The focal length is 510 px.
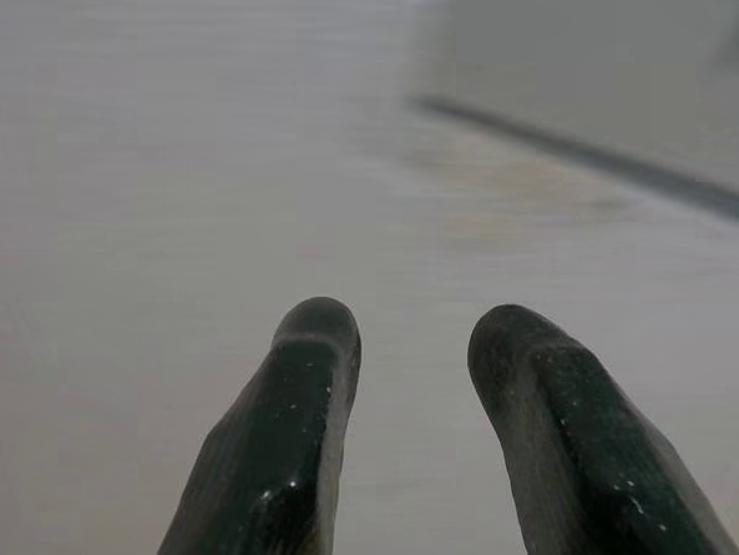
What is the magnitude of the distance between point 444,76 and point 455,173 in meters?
0.042

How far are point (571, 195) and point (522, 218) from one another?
2.5 centimetres

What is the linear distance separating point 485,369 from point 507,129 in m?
0.158

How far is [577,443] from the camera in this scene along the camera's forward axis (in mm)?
60

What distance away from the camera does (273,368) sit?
2.75 inches

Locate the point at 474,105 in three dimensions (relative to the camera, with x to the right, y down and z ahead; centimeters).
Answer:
(4.6, -7.5, 21.9)

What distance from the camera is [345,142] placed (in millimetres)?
226

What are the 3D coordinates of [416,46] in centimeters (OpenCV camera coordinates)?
(2.0, -9.5, 21.0)

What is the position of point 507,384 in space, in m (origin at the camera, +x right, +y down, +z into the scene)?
(0.023, 0.018, 0.085)

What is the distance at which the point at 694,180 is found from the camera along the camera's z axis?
0.233m

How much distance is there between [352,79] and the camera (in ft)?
0.704

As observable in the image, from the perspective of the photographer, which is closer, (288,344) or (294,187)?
(288,344)

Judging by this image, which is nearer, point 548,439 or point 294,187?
point 548,439

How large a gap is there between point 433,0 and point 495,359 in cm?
16.8

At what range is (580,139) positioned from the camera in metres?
0.225

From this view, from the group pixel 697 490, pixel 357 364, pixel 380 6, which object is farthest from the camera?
pixel 380 6

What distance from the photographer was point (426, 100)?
0.219 m

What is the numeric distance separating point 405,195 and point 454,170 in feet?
0.081

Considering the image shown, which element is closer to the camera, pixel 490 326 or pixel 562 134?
pixel 490 326

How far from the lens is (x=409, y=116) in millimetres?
221

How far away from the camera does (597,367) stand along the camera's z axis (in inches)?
2.81

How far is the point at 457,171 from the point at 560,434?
18.3cm

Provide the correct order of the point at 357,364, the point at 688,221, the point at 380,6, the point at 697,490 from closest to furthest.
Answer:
the point at 697,490, the point at 357,364, the point at 380,6, the point at 688,221
